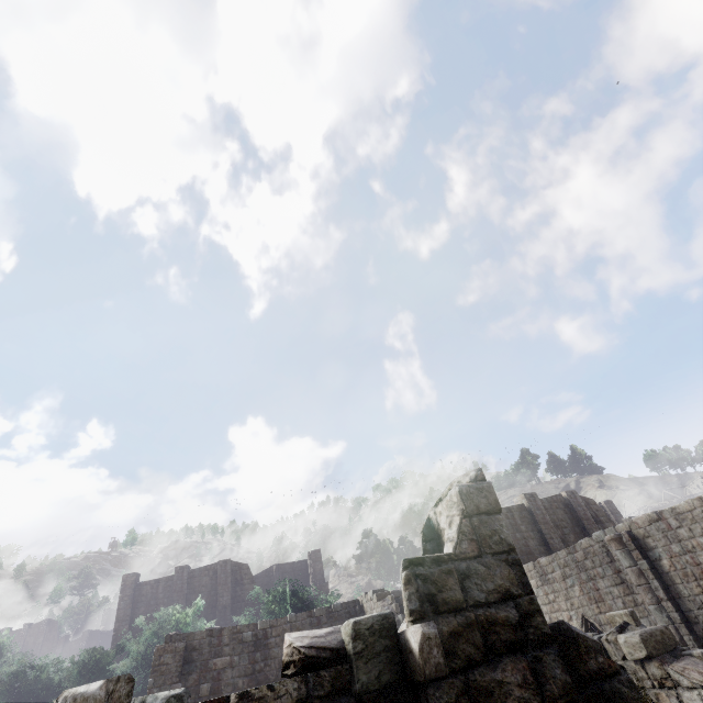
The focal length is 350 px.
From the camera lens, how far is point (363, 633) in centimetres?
291

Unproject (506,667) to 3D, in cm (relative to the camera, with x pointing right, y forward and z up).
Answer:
(124, 281, -253)

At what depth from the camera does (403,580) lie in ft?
10.0

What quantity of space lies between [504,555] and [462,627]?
0.83m

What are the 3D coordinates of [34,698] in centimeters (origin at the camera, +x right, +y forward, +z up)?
(-2152, 2388, -2354)

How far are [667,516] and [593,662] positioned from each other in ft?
51.6

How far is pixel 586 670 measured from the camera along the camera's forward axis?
10.6 ft

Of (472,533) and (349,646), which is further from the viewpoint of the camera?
(472,533)

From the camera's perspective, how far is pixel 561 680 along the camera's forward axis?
286 centimetres

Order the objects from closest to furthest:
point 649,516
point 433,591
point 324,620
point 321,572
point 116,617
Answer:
point 433,591 → point 649,516 → point 324,620 → point 116,617 → point 321,572

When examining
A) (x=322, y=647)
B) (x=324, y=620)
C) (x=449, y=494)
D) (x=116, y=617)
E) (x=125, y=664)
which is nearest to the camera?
(x=322, y=647)

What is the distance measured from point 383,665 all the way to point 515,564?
1.53 m

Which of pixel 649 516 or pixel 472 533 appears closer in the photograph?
pixel 472 533

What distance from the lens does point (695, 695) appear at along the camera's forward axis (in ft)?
18.7

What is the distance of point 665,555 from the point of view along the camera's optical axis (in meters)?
14.3

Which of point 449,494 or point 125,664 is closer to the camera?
point 449,494

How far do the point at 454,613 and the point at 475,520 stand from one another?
0.89 metres

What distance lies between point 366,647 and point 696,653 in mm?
7202

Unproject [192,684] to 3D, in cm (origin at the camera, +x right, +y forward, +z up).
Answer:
(-725, 1605, -1522)

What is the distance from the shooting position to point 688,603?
44.4 feet

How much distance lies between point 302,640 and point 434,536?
82.5 inches

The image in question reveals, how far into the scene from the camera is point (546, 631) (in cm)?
308

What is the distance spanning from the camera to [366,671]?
275cm
